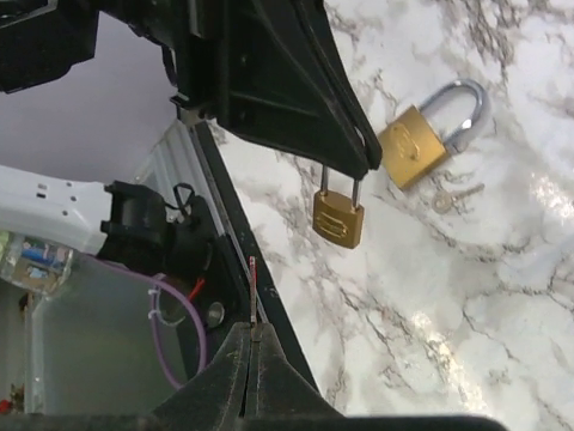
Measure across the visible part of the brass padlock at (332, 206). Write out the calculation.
Real size ≈ 2.7 cm
Opposite edges: (313, 204), (363, 211)
Apparent size = sqrt((363 - 313)^2 + (211 - 204)^2) = 50 px
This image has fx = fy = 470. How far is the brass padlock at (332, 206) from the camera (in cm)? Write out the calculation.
Distance from the camera = focal length * real size / apparent size = 470 * 2.7 / 50 = 25.4 cm
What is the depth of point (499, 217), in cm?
35.6
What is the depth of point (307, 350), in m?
0.45
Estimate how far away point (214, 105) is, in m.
0.24
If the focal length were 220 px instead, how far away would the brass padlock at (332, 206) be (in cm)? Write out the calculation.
Distance from the camera = focal length * real size / apparent size = 220 * 2.7 / 50 = 11.9 cm
